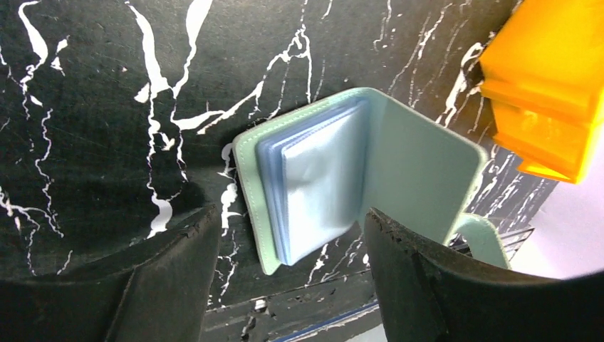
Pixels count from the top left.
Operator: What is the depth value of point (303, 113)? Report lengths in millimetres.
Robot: 157 millimetres
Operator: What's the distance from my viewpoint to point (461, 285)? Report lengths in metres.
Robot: 0.061 metres
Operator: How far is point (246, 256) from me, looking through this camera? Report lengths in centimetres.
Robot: 19.4 centimetres
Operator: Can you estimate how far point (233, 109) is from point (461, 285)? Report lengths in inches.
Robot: 4.3 inches
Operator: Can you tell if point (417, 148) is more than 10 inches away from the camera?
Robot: no
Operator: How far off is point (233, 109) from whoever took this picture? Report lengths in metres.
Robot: 0.138 metres
